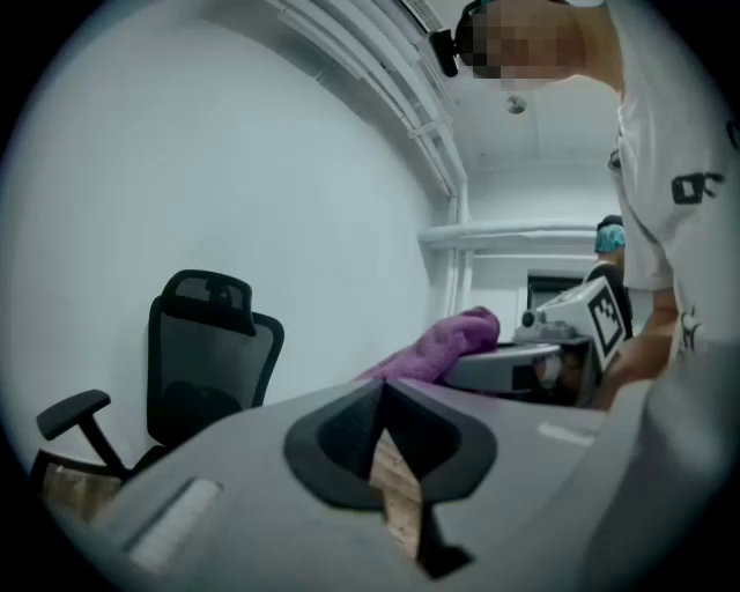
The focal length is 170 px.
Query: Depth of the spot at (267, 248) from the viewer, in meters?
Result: 0.914 m
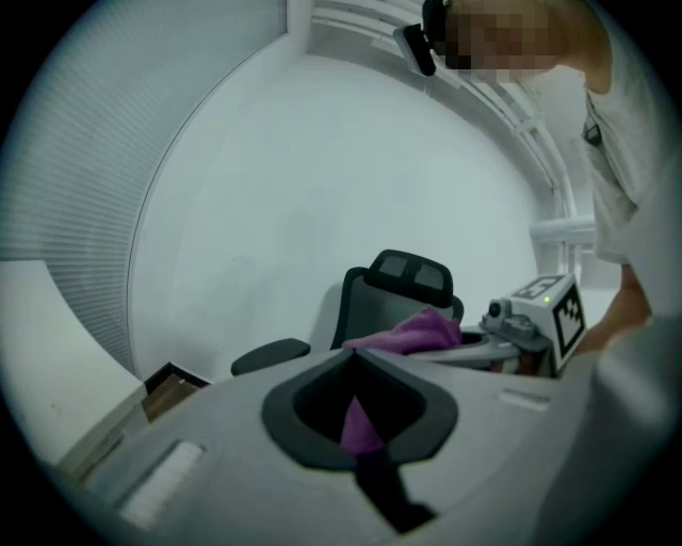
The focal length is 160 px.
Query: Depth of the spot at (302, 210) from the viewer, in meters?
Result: 0.827 m
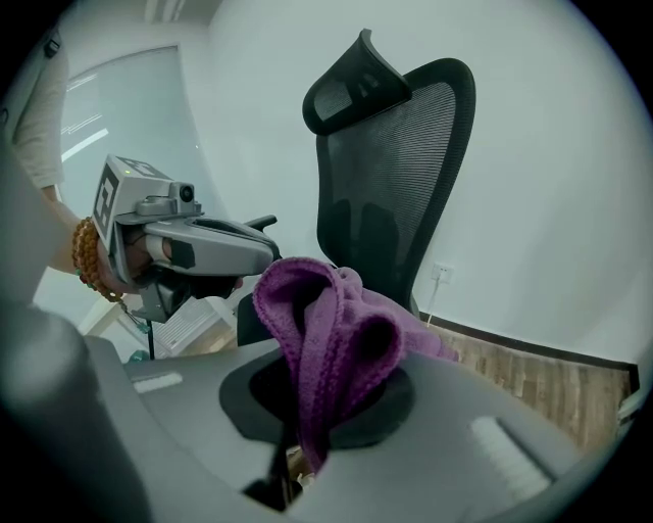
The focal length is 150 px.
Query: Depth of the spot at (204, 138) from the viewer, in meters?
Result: 0.885 m
